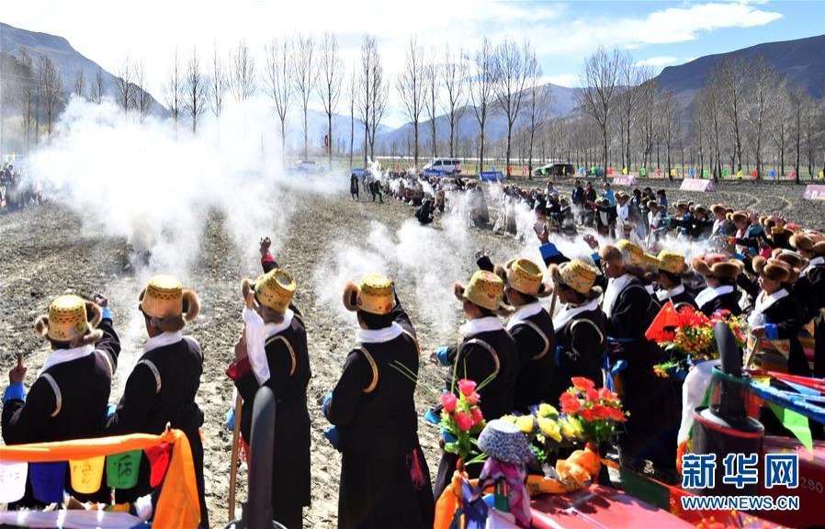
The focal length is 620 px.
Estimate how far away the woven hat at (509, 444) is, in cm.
269.1
